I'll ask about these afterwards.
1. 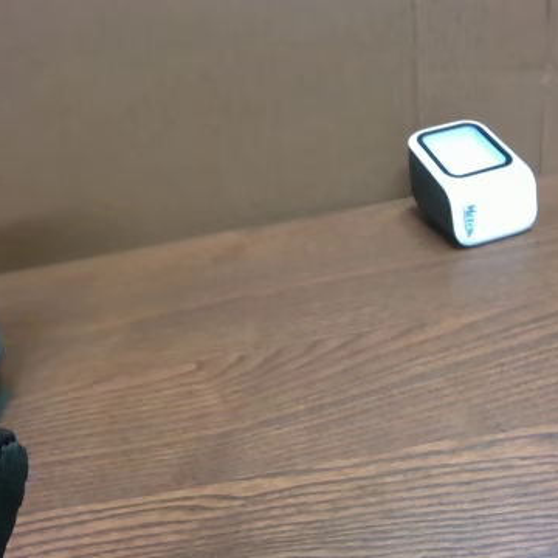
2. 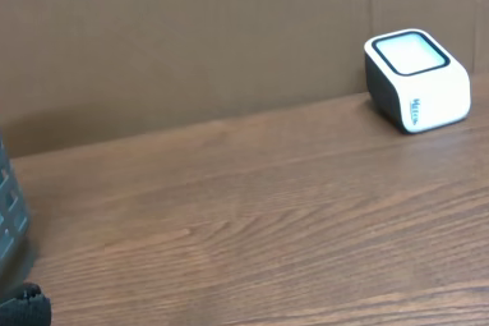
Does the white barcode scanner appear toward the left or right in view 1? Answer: Right
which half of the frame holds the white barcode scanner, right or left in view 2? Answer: Right
